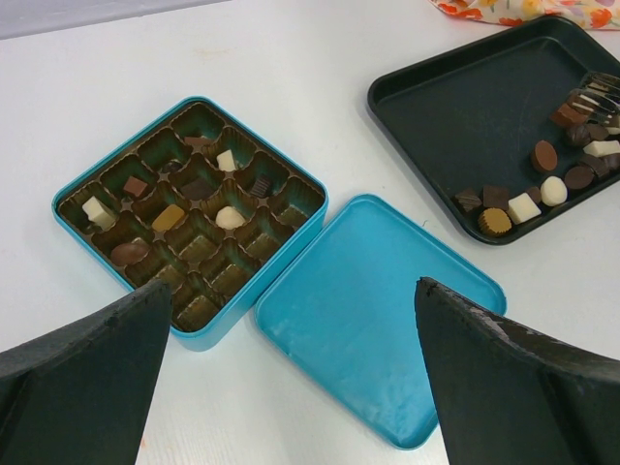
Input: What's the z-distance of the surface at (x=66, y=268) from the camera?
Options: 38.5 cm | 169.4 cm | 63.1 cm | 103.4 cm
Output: 38.5 cm
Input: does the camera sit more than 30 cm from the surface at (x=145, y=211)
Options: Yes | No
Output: Yes
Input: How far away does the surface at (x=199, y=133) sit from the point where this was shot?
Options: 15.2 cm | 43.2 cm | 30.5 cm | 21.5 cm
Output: 43.2 cm
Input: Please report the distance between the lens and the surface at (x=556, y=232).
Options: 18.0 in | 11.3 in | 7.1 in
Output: 18.0 in
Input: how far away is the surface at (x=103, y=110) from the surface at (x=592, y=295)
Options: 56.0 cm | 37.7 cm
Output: 56.0 cm
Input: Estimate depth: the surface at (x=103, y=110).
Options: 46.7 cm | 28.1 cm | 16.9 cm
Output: 46.7 cm
